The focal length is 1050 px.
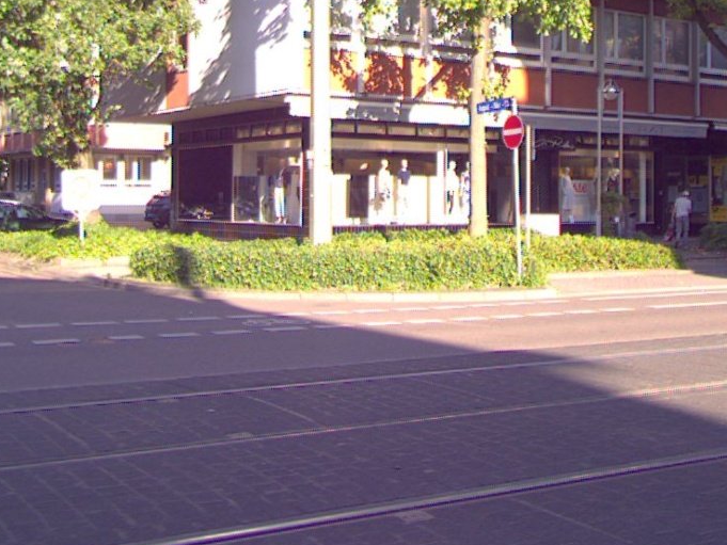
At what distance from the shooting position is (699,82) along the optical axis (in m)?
35.5

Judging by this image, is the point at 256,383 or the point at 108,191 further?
the point at 108,191

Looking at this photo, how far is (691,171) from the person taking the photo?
40.5 m

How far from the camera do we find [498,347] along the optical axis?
1227 cm

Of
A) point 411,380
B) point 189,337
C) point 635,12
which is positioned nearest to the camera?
point 411,380

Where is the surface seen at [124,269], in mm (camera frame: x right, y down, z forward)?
(-4920, -74, 21488)

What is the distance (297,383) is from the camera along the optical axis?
986cm

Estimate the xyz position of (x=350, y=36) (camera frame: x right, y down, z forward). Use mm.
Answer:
(-339, -5974, 27329)

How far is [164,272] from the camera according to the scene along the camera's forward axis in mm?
20186

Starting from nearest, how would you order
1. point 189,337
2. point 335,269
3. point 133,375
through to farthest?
point 133,375, point 189,337, point 335,269

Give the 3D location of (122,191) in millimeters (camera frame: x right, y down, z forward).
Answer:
(-13833, -4463, 59515)

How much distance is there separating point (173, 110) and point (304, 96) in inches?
259

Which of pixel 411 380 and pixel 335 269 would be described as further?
pixel 335 269

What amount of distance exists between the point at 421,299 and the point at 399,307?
47 centimetres

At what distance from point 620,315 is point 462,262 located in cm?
352

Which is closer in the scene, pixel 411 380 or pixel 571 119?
pixel 411 380

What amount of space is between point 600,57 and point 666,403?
26.0m

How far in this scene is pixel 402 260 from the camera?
18.5 meters

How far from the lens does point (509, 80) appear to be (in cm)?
3055

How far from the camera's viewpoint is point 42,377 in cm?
1026

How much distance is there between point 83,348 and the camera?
12.4 metres

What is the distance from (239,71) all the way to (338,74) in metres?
2.86

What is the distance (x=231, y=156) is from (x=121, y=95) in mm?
4961
